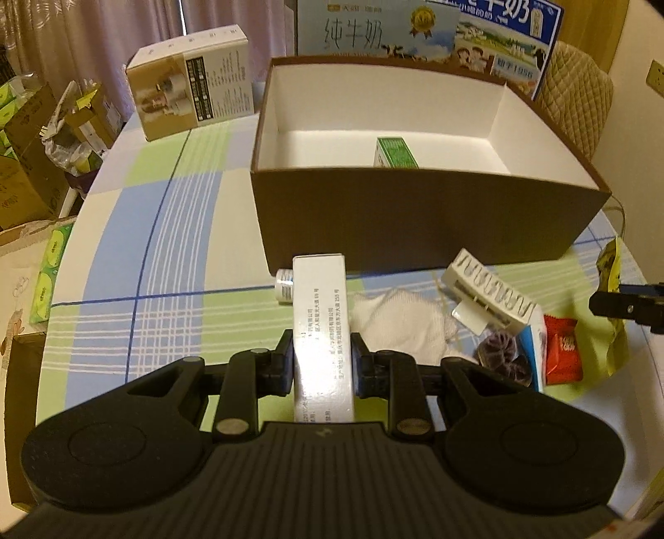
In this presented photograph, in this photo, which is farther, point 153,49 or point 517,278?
point 153,49

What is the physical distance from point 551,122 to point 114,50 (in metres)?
1.58

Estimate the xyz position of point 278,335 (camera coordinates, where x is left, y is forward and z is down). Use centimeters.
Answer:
(3.9, 25.0, 5.8)

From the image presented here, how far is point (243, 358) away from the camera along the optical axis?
9.7cm

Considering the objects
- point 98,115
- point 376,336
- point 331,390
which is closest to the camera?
point 331,390

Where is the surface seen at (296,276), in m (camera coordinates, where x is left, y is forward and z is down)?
(0.014, 0.150, 0.006)

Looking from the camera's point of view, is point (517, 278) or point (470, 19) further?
point (470, 19)

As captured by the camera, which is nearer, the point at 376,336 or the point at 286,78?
the point at 376,336

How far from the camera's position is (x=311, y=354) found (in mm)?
132

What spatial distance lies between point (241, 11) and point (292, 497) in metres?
1.48

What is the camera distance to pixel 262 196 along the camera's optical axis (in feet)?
0.65

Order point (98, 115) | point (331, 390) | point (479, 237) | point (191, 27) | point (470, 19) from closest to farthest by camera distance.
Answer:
point (331, 390), point (479, 237), point (470, 19), point (98, 115), point (191, 27)

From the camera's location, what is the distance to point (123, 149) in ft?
1.31

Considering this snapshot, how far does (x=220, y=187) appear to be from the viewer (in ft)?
1.14

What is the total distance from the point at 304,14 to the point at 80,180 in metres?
0.86

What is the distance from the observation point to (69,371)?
8.28 inches

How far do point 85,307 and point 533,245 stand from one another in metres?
0.47

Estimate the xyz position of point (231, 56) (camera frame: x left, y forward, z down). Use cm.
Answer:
(13.3, 35.2, -29.6)

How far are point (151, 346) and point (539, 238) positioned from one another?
0.39 meters

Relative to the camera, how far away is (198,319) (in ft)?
0.83

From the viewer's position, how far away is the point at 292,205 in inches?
8.17

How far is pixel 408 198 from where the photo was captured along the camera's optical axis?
0.21 m

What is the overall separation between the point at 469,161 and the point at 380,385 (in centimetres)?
40.0
